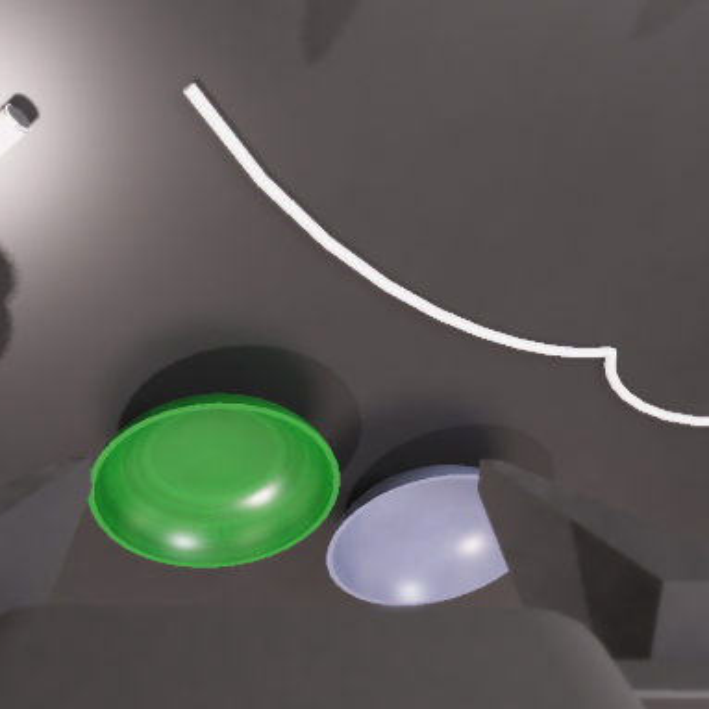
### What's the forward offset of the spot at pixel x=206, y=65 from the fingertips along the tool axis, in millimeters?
106mm.

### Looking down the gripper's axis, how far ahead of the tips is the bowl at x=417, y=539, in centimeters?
22.9cm.

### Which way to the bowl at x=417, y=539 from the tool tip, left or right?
Right.

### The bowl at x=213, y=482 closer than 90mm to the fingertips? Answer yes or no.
No.

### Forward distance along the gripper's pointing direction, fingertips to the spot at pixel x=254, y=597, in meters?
0.244m.

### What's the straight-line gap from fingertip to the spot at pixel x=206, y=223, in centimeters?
14.2cm.

